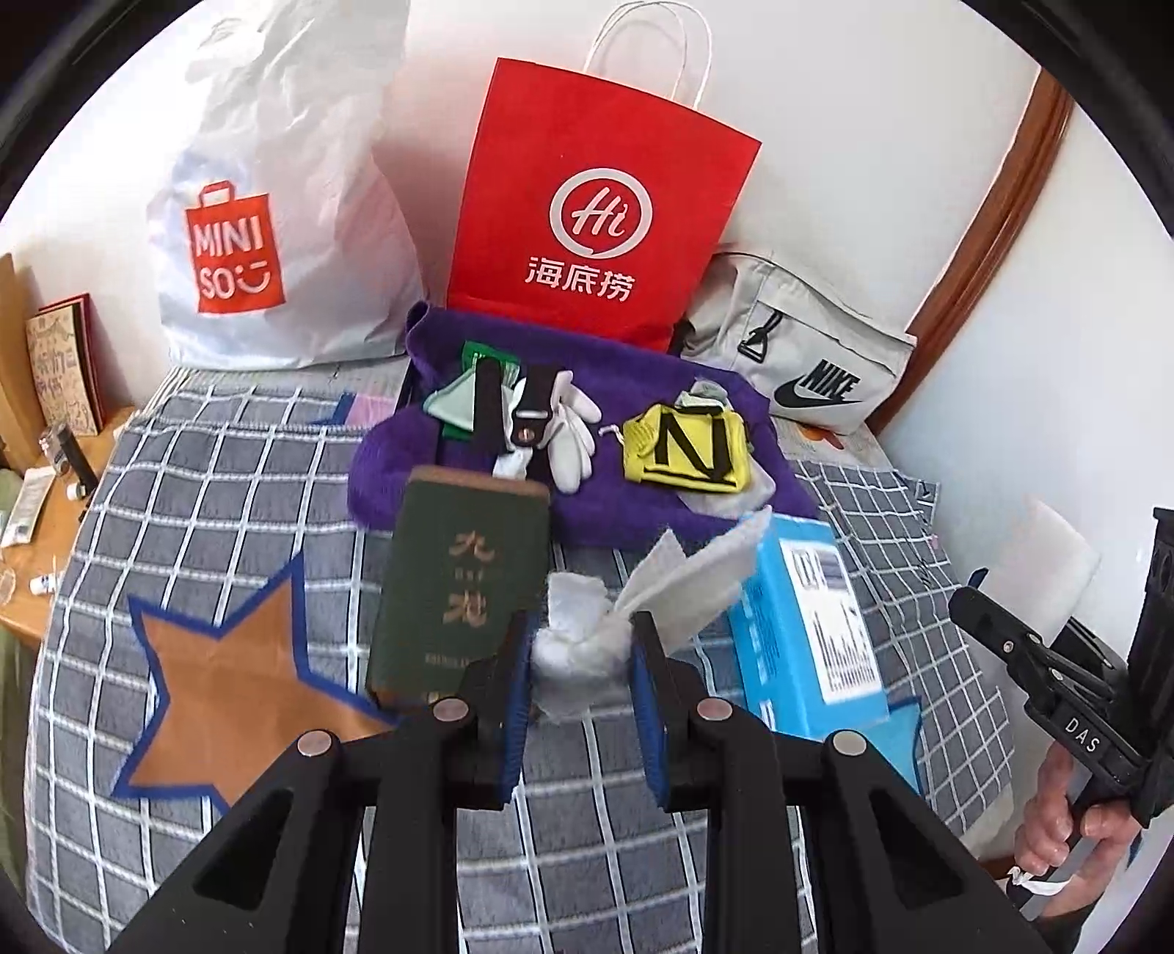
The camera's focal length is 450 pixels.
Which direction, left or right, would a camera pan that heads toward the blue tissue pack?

Right.

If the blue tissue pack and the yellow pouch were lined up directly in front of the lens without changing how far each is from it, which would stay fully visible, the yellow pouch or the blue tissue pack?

The blue tissue pack.

